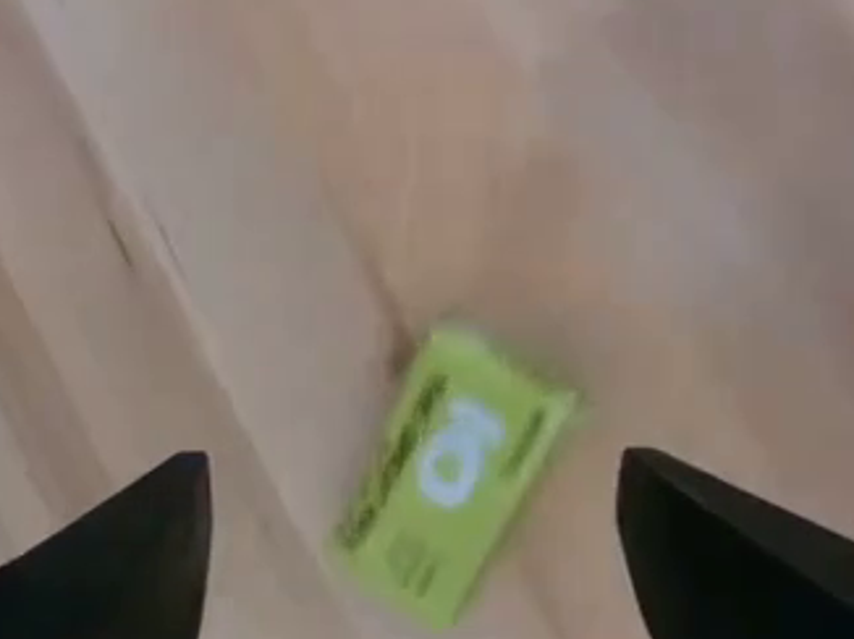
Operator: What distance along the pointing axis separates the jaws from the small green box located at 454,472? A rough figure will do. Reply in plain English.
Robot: Around 4 cm forward.
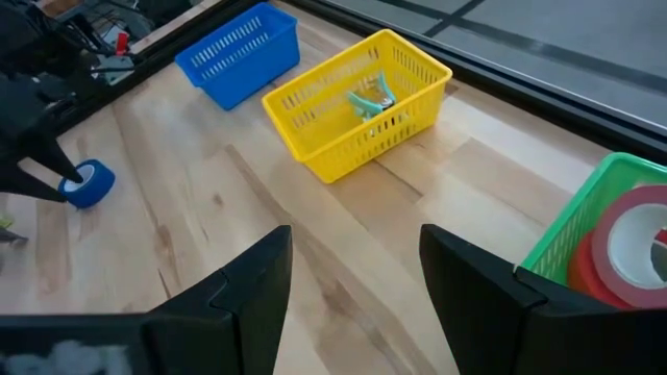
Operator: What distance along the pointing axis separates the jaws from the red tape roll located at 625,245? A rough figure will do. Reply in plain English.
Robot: Around 7 cm forward.
